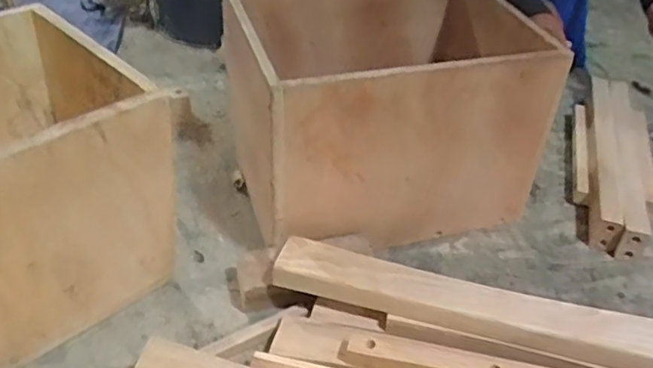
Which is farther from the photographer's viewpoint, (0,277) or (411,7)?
(411,7)

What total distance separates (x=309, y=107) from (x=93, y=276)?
0.255 m

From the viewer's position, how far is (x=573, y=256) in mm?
725

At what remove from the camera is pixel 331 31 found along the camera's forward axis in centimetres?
80.8

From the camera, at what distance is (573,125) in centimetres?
93.6

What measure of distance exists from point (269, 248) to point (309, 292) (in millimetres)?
85

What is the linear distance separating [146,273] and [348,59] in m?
0.414

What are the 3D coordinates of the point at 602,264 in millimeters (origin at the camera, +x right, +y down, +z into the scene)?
(335, 97, 720)

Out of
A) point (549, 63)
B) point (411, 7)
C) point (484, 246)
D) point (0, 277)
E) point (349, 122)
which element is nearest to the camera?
point (0, 277)

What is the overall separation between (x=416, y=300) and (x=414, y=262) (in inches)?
6.05

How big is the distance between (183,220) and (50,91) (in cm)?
20.7

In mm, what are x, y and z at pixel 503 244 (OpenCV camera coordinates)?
(218, 74, 732)

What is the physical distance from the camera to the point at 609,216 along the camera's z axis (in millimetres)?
731

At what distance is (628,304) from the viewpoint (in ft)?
2.204

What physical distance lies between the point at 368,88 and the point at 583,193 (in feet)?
1.330

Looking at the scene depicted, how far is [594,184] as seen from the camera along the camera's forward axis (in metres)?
0.773

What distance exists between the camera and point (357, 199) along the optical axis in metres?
0.656

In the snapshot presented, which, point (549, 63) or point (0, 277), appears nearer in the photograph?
point (0, 277)

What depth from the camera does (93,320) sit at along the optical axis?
606mm

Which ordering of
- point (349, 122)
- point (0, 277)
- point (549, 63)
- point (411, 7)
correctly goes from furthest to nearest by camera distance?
point (411, 7)
point (549, 63)
point (349, 122)
point (0, 277)

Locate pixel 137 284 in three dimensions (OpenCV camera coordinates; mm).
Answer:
(-195, 103, 632)

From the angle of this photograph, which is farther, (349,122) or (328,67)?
(328,67)

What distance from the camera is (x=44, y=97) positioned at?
697 mm
